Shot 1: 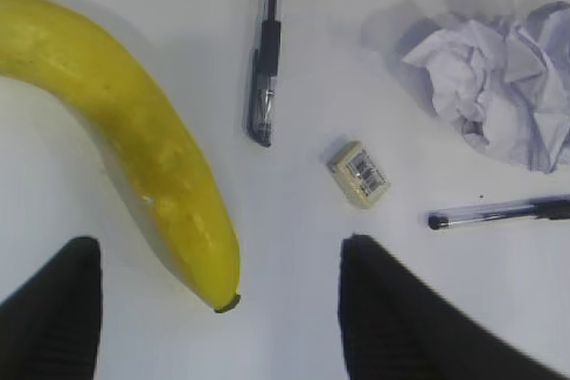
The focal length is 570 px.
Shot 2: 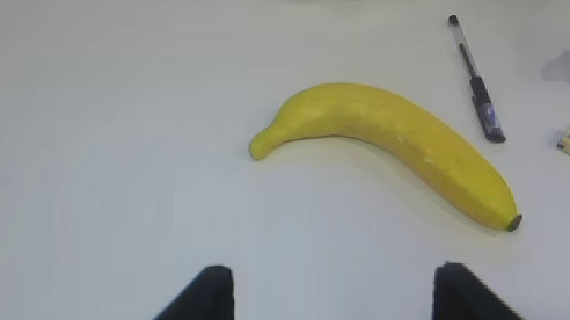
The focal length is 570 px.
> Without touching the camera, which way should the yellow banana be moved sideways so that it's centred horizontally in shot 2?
left
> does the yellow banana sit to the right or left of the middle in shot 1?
left
